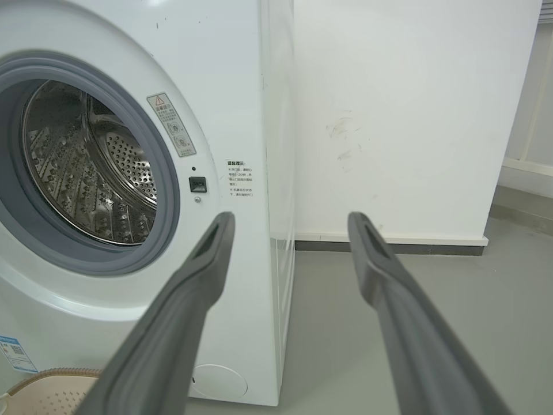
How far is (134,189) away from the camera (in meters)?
0.746

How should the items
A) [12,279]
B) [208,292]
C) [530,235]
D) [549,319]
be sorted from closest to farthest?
[208,292] < [12,279] < [549,319] < [530,235]

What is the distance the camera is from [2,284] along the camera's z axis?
514mm

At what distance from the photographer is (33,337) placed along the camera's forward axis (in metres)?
0.570

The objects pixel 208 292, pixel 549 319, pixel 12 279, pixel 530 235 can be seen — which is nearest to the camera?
pixel 208 292

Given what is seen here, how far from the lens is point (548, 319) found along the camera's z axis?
74.5 centimetres

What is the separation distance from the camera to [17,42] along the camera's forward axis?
1.148ft

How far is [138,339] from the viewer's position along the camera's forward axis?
6.4 centimetres

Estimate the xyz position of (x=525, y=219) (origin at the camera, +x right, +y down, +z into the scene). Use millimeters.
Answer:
(1145, 55, 1240)

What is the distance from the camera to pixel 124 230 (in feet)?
2.073

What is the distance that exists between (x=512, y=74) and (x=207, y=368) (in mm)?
1107

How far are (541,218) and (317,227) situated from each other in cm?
103.2

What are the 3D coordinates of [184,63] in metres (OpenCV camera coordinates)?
(-0.102, -0.160, 0.316)

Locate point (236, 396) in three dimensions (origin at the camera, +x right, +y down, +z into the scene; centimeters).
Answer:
(-8.0, 37.5, 56.5)

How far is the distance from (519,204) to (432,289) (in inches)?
33.99

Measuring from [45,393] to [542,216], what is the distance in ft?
5.833

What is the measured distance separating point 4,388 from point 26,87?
66.4 cm

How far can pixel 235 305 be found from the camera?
0.457 m

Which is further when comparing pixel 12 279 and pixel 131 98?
pixel 12 279

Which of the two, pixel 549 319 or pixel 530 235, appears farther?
pixel 530 235

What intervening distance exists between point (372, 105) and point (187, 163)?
698 mm

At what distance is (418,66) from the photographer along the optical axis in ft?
2.678

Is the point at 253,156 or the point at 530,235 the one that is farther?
the point at 530,235
